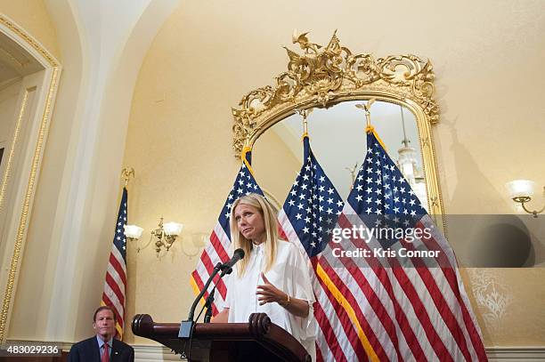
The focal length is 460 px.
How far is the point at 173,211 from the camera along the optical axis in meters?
4.35

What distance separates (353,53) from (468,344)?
103 inches

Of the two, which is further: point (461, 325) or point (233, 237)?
point (461, 325)

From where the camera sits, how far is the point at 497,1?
3957mm

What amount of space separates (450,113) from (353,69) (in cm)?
94

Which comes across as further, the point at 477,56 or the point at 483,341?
the point at 477,56

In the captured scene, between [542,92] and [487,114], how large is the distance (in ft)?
1.36

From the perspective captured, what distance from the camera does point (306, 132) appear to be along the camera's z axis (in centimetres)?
395

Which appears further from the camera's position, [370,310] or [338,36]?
[338,36]

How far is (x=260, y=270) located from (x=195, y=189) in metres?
2.43

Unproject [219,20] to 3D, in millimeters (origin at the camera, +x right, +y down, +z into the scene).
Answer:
(-584, -1776, 5105)

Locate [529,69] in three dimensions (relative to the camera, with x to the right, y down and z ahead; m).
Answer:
(2.00, -0.86, 3.60)

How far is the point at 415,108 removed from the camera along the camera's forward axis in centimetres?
375

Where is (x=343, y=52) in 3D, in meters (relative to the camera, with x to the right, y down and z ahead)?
(0.65, -1.17, 4.23)

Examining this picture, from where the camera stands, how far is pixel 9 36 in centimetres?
460

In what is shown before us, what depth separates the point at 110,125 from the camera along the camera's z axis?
491 centimetres

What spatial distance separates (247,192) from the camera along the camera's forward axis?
3820 mm

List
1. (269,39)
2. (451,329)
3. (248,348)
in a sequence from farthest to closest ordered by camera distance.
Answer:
(269,39), (451,329), (248,348)

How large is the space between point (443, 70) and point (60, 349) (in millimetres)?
3999

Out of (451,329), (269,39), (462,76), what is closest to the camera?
(451,329)

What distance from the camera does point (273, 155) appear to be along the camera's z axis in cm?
407

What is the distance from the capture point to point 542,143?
3.34m

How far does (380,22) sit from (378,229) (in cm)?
207
